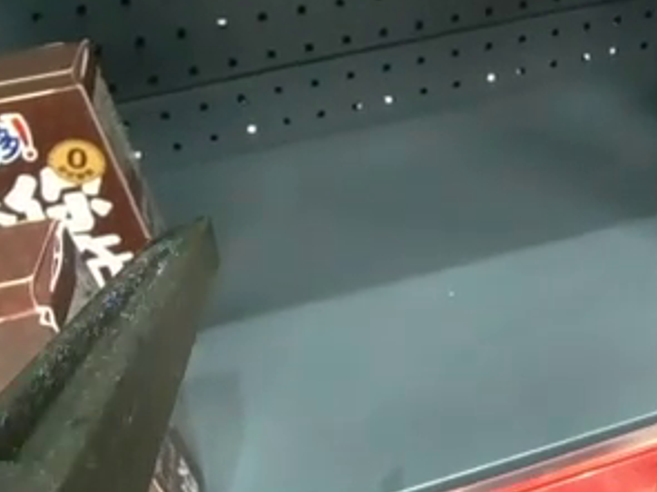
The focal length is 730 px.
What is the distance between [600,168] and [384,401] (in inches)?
8.97

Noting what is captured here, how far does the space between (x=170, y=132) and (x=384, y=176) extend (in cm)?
14.9

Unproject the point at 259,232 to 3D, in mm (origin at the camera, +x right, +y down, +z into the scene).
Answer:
(-40, -8, 465)

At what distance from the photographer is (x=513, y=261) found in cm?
40.4

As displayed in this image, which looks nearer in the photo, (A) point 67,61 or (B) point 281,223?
(A) point 67,61

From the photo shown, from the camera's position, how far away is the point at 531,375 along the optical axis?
0.340 metres

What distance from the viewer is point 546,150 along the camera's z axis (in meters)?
0.483

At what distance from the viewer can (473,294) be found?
1.280 feet

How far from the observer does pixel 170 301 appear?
4.40 inches

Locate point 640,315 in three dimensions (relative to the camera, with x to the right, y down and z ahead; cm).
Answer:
(16.3, 3.5, 35.8)

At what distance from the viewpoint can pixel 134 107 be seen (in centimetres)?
51.0

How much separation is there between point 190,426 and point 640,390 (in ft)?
0.706

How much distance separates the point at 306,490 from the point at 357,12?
32.1 cm

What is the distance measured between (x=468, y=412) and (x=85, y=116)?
8.26 inches

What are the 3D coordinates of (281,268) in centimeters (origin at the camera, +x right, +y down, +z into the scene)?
(-2.5, 1.3, 43.5)

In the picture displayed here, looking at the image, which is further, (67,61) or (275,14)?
(275,14)

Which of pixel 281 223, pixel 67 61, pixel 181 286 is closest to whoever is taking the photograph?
pixel 181 286

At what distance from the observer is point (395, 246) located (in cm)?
43.3

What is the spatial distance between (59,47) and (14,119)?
0.137 ft

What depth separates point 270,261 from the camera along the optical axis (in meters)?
0.441

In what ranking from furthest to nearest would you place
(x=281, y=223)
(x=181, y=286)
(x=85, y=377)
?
(x=281, y=223) → (x=181, y=286) → (x=85, y=377)

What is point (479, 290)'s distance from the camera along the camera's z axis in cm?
39.1

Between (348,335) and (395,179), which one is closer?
(348,335)
